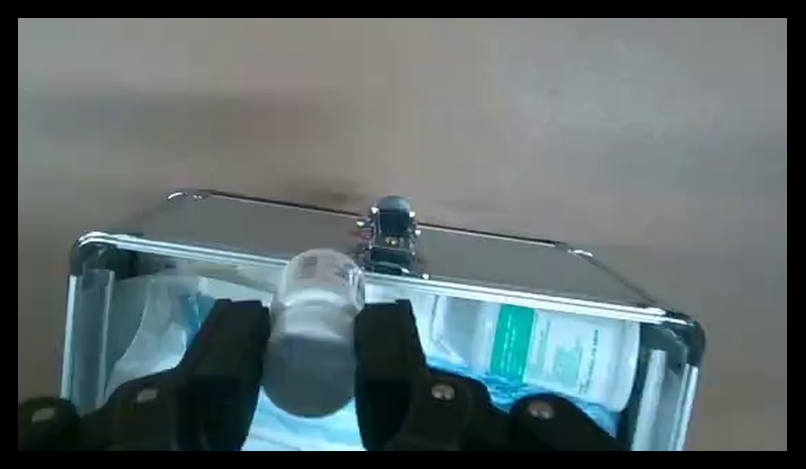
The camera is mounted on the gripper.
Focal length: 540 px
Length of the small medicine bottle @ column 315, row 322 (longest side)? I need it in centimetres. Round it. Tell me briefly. Approximately 5 centimetres.
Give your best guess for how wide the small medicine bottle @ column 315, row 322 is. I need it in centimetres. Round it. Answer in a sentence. I'd say 2 centimetres.
